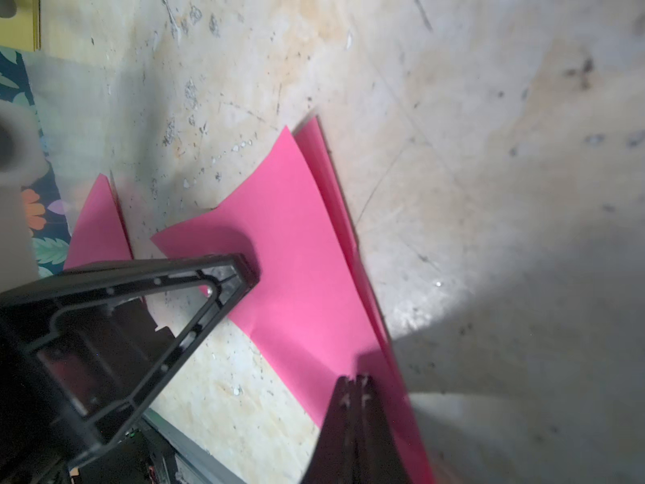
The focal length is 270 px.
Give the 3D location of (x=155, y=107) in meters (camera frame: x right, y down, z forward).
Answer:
(-0.101, -0.077, 0.175)

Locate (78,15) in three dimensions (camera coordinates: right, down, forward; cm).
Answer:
(-21.0, -18.3, 25.2)

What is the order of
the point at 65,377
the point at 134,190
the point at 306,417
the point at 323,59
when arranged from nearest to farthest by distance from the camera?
the point at 323,59
the point at 65,377
the point at 306,417
the point at 134,190

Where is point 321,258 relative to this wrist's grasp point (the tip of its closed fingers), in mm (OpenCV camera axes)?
(-9, -43, 1)

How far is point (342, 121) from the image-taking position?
0.081m

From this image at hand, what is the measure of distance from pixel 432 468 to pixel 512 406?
1.44 inches

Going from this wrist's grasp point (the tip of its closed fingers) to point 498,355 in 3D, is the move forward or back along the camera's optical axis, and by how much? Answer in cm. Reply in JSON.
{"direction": "back", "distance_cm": 3.3}

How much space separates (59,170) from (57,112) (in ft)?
0.445

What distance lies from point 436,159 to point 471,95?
0.048ft

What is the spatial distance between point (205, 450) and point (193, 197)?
0.205 metres

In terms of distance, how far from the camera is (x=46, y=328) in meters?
0.102

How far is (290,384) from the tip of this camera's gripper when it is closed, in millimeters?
39

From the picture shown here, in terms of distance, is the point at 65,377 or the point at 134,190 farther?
the point at 134,190

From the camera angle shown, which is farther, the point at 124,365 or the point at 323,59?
the point at 124,365

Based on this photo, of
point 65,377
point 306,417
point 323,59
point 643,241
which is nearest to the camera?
point 643,241

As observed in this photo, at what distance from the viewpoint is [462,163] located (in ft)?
0.199

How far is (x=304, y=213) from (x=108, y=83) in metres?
0.236

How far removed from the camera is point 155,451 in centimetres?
32.3

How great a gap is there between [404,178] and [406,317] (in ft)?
0.123

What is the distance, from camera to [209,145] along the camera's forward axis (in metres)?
0.139

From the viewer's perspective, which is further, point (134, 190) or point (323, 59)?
point (134, 190)

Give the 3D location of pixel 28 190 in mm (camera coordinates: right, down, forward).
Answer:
(-561, -92, 575)

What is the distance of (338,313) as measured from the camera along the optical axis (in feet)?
0.318

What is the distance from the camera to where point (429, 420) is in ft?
0.263

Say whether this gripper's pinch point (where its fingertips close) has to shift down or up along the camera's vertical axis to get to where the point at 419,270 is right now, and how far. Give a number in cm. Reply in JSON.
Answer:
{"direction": "up", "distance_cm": 4.1}

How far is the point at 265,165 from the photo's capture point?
0.108 meters

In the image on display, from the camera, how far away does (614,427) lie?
0.050 metres
